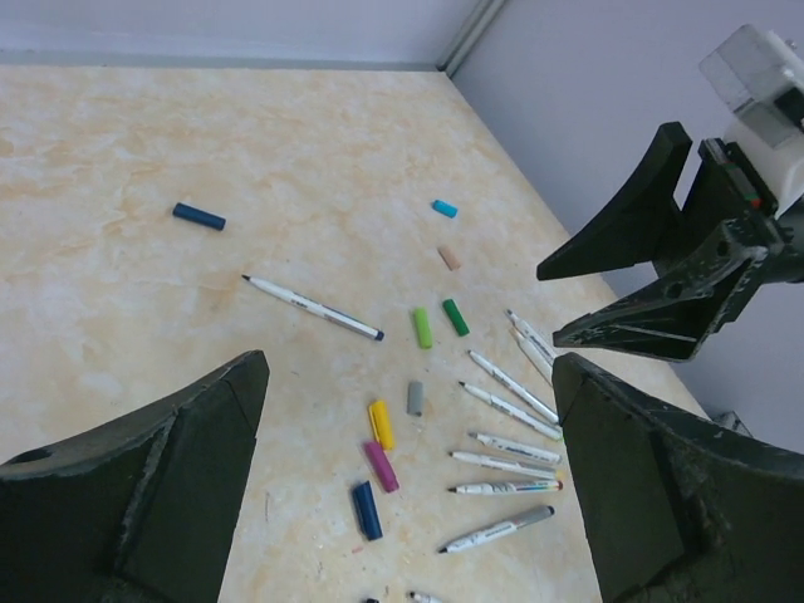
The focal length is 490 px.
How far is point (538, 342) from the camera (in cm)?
57.0
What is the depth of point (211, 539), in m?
0.109
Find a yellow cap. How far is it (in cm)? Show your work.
Location: (378, 413)
Edges: (375, 403), (387, 449)
Span in the image = √((387 - 375)² + (449 - 403)²) = 48 px
Real span ≈ 3.9 cm
Depth = focal length · real span / span in the image = 490 · 3.9 / 48 = 39.8 cm
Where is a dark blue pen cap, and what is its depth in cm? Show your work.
Location: (361, 495)
Edges: (360, 485), (373, 539)
Span in the image = √((373 - 360)² + (539 - 485)²) = 56 px
Real span ≈ 3.9 cm
Depth = focal length · real span / span in the image = 490 · 3.9 / 56 = 34.1 cm
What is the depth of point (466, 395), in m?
0.484
